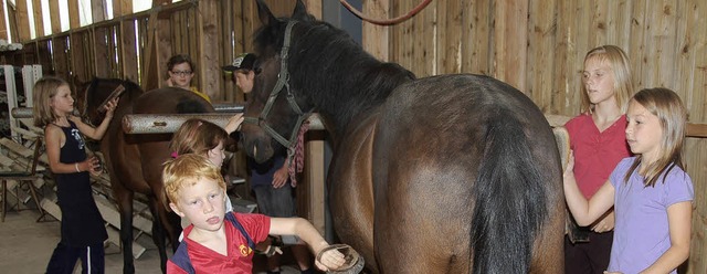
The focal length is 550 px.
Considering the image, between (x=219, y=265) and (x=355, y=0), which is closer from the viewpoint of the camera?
(x=219, y=265)

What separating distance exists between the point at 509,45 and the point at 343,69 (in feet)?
4.64

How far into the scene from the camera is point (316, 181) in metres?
5.05

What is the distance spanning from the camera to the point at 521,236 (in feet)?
5.11

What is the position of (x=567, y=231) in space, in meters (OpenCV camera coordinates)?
(0.88, 0.39, 2.28)

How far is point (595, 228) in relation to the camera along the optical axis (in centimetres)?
242

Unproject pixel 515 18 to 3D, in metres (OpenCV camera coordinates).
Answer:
(1.04, -0.76, 3.56)

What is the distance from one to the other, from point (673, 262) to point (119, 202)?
13.7 feet

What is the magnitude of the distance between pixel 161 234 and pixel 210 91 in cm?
271

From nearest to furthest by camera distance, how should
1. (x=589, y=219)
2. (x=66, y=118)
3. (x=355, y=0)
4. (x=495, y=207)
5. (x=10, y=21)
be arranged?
(x=495, y=207), (x=589, y=219), (x=66, y=118), (x=355, y=0), (x=10, y=21)

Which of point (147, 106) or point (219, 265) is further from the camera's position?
point (147, 106)

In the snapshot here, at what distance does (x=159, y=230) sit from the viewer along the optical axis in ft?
15.3

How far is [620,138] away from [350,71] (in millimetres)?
1221

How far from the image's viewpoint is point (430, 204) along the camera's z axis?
64.7 inches

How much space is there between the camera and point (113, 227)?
20.5 ft

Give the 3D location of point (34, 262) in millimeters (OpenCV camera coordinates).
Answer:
(-3107, 1222, 5406)

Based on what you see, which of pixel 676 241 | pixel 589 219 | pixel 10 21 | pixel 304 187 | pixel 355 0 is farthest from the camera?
pixel 10 21

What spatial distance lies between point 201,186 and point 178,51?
688 cm

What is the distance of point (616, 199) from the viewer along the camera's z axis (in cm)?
210

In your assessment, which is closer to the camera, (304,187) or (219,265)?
(219,265)

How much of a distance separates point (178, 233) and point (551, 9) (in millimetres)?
3148

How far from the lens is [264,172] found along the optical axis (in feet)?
14.7

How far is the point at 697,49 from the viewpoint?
272 centimetres
